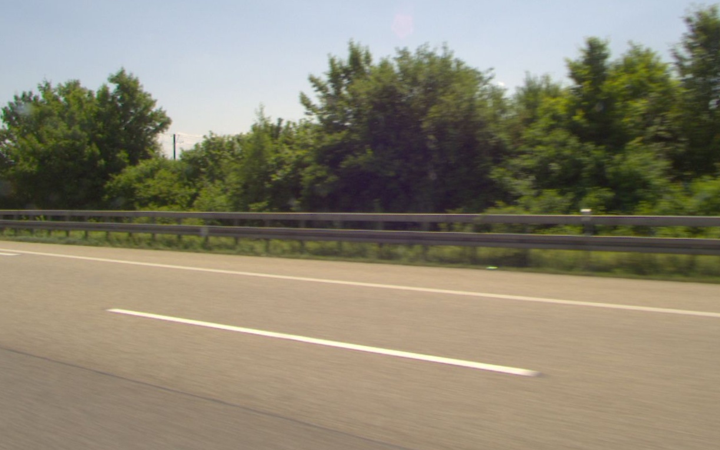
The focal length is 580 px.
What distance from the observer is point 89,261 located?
50.5 feet

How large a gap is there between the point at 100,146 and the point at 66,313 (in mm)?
23818

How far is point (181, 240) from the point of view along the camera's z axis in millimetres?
19551

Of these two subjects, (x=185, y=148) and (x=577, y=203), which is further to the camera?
(x=185, y=148)

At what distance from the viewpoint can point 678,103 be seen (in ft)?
58.3

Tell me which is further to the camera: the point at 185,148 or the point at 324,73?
the point at 185,148

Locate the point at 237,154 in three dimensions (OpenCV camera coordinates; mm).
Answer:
(-5442, -3029, 25931)

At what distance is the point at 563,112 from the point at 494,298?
415 inches

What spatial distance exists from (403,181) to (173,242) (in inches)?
312

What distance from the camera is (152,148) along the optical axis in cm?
3035

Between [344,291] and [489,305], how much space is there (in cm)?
262

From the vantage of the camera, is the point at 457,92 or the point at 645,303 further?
the point at 457,92

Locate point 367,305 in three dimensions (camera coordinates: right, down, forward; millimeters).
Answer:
(110, 1154, 8718)

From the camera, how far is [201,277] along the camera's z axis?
39.8 feet

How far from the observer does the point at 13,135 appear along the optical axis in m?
32.1

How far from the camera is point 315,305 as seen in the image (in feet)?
28.6

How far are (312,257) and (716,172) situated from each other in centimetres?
1152

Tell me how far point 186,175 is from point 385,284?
60.8ft

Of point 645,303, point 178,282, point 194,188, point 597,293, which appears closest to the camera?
point 645,303

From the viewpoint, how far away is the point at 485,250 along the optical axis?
1478 cm

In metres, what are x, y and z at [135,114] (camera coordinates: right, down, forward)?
(-11.63, -5.51, 30.22)

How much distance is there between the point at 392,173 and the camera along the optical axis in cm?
1761

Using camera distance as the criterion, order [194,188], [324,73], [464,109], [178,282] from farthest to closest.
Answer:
[194,188]
[324,73]
[464,109]
[178,282]
